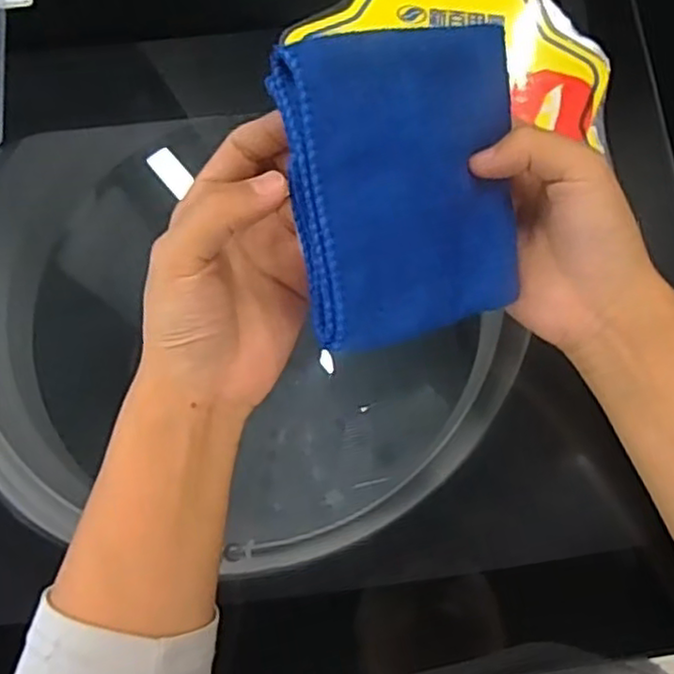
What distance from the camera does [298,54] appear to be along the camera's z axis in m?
0.259

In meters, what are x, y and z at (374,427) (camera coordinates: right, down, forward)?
(0.052, 0.123, 0.925)

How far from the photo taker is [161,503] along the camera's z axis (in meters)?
0.295

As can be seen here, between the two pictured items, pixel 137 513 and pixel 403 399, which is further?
pixel 403 399

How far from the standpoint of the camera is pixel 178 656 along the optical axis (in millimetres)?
301

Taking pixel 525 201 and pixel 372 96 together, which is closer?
pixel 372 96

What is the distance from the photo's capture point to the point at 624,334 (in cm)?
30.0

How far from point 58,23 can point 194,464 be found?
0.471 m

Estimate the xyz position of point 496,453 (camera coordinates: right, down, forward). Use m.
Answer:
(0.107, 0.078, 0.453)

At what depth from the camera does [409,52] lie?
0.279 meters

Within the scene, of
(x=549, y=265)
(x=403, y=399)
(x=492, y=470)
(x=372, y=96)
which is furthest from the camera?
(x=403, y=399)

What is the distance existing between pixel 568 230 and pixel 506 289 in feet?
0.135

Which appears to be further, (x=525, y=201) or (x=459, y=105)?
(x=525, y=201)

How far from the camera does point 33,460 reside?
542mm

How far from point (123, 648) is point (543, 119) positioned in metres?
0.358

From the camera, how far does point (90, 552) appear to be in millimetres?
295

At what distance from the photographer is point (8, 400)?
1.811 ft

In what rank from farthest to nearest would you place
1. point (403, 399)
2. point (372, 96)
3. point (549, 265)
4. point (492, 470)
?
point (403, 399), point (492, 470), point (549, 265), point (372, 96)

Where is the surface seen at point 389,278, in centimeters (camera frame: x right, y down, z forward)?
(2.2, -2.4, 28.5)

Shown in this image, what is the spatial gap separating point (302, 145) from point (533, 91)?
0.696 ft

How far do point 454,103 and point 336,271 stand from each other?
9.3 cm

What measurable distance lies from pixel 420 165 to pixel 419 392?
64.7 cm

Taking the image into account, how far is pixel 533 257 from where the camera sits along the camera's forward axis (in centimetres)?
32.4
